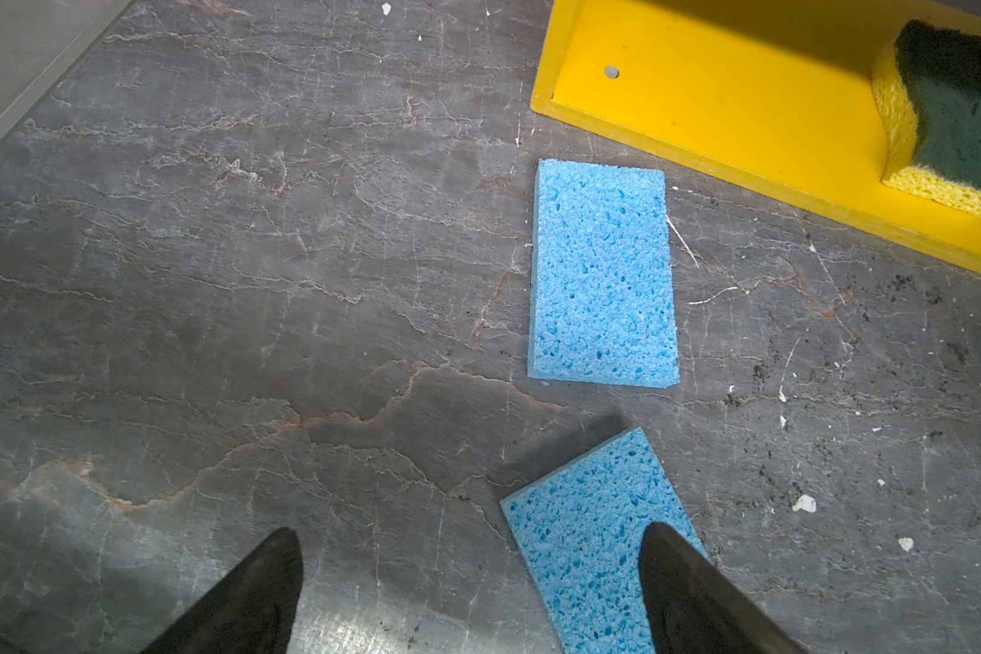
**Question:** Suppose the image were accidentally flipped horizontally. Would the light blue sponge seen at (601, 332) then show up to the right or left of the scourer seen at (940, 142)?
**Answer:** right

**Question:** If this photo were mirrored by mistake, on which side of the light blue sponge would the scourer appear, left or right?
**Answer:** left

